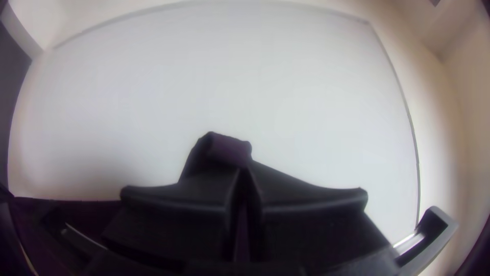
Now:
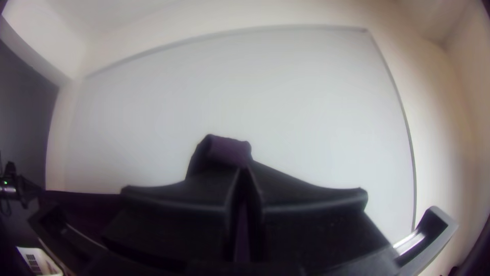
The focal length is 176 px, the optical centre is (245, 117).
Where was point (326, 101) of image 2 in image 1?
[328, 87]
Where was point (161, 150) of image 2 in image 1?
[107, 132]
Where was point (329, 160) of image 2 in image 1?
[331, 164]
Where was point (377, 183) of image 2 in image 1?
[384, 194]
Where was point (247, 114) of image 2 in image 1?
[223, 92]
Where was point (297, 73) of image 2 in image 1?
[292, 50]
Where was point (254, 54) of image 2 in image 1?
[241, 24]
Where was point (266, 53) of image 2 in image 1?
[256, 25]
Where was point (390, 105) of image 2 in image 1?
[396, 103]
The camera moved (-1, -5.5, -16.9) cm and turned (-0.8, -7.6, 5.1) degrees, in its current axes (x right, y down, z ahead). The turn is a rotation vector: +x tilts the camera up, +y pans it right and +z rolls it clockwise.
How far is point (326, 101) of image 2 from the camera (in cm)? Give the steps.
Match in image 1: (328, 87)
Lens distortion: too large to triangulate
Estimated depth ≈ 58.9 cm
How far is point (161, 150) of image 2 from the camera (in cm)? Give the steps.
Match in image 1: (107, 132)
Lens distortion: too large to triangulate
Estimated depth ≈ 57.9 cm
